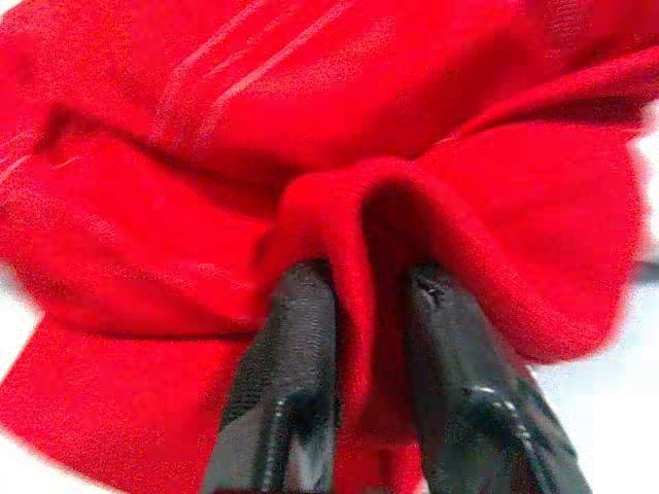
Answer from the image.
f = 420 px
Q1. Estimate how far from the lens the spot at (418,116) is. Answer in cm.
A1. 10.6

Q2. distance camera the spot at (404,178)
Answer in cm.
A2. 7.9

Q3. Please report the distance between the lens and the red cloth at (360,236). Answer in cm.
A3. 7.5

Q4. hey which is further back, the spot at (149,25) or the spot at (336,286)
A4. spot at (149,25)

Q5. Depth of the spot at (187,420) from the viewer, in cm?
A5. 11.5

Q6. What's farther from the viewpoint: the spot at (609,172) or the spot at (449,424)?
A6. spot at (609,172)

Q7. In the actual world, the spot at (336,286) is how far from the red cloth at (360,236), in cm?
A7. 1.0

